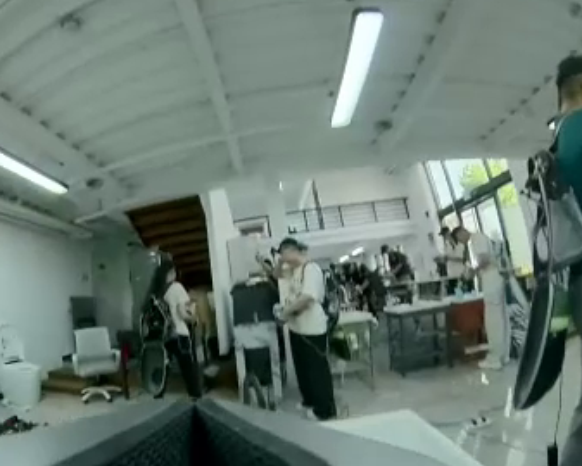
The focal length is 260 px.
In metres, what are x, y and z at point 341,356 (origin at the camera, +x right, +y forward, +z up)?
(0.487, 2.221, -1.062)

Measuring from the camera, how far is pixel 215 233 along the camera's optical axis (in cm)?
344.3

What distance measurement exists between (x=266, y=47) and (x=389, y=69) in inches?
45.03

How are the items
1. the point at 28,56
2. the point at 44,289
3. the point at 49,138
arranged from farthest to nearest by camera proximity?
the point at 44,289
the point at 49,138
the point at 28,56

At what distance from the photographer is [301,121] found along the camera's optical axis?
2.760m

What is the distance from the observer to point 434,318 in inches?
126.73

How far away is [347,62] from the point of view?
174.3 cm

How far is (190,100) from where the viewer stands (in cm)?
208.3

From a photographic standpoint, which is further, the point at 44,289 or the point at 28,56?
the point at 44,289

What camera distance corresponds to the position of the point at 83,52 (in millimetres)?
1233

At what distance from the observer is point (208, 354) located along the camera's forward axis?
2970 mm

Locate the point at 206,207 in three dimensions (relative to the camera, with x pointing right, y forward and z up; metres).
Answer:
(-1.144, 3.486, 0.369)

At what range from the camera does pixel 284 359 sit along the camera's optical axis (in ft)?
8.921

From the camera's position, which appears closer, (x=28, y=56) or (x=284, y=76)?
(x=28, y=56)

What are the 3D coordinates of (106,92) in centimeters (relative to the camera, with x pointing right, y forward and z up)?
(-135.9, 162.4, 120.0)

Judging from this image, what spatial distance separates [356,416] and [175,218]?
3.550m

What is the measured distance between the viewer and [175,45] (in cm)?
152.0

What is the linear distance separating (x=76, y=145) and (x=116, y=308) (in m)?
3.117

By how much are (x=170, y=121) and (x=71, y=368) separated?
3.636 metres

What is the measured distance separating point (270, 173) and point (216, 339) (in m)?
2.289

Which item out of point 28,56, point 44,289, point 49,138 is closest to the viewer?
point 28,56

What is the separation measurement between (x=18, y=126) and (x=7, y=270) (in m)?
2.047

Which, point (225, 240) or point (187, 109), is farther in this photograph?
point (225, 240)
